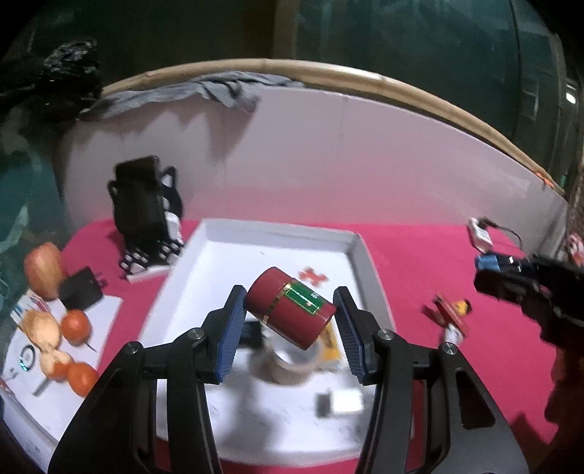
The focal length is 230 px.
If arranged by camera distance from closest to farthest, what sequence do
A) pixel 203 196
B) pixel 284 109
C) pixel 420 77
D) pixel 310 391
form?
pixel 310 391 < pixel 284 109 < pixel 203 196 < pixel 420 77

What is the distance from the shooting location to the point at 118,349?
17.9 centimetres

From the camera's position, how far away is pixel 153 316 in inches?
7.54

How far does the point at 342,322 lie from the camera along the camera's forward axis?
0.100 meters

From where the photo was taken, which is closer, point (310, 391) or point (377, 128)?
point (310, 391)

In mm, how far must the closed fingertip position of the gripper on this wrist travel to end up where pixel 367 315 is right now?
52

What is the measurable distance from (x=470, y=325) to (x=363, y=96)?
435 mm

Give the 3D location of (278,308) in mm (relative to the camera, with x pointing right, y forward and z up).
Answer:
(-5, 101, -32)

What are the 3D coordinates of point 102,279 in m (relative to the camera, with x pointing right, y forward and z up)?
(-0.283, 0.252, -0.061)

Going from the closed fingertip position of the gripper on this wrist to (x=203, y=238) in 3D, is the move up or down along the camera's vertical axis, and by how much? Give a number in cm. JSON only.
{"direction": "up", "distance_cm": 3.5}

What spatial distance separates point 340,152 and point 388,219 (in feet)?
0.622

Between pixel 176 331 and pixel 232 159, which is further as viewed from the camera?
pixel 232 159

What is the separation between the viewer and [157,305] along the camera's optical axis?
0.661ft

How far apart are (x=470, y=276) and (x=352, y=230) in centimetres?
26.9

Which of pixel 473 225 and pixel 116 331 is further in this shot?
pixel 473 225

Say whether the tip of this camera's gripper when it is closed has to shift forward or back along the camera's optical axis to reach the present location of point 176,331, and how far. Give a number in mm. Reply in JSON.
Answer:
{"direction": "forward", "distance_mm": 88}

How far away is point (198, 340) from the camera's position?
0.072m

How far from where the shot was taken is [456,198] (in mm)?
453

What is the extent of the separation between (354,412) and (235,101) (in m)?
0.402

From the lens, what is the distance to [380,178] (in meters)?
0.402

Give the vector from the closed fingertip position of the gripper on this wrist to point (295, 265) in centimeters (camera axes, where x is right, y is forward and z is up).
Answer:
(1.0, 20.3, -0.4)

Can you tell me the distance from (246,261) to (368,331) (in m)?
0.267

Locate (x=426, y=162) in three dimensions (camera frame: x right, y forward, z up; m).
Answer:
(0.290, 0.391, 0.162)

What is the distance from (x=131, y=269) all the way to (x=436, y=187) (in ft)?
1.988

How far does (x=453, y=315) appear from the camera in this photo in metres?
0.237

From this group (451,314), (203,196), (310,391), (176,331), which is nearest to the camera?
(310,391)

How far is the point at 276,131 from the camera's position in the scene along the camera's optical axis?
33.4 cm
